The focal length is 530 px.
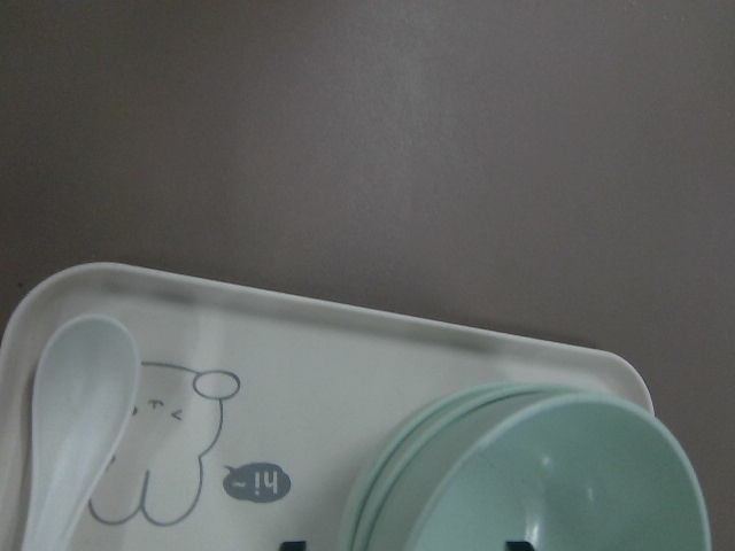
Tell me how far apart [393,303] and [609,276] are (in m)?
0.136

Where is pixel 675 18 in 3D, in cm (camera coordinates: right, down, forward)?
(21.2, -17.9, 36.5)

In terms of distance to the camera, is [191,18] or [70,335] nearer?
[70,335]

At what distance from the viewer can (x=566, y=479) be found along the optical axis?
23.8 centimetres

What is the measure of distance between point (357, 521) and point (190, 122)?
7.36 inches

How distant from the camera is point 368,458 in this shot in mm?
243

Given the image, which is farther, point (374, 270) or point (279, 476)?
point (374, 270)

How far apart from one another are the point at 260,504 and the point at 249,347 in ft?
0.218

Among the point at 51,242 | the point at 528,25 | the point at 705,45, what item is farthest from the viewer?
the point at 705,45

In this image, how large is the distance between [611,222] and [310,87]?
19.0 cm

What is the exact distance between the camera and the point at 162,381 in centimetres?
22.1

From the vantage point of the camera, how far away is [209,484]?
220 millimetres

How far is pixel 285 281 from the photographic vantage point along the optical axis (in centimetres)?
24.7

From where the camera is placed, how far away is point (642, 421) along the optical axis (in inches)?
8.77

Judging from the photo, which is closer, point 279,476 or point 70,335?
point 70,335

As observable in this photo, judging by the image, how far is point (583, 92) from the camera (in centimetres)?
32.6

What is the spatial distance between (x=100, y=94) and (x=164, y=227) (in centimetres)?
6.5

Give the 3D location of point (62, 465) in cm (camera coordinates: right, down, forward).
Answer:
(-11.1, 6.8, 19.4)

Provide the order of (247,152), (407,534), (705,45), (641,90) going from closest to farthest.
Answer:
(407,534)
(247,152)
(641,90)
(705,45)

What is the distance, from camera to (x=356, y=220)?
264mm

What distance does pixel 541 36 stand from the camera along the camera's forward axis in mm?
322

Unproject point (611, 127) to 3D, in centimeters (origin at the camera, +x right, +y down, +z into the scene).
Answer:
(15.0, -9.3, 32.9)

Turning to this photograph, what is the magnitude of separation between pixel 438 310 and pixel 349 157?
0.291ft
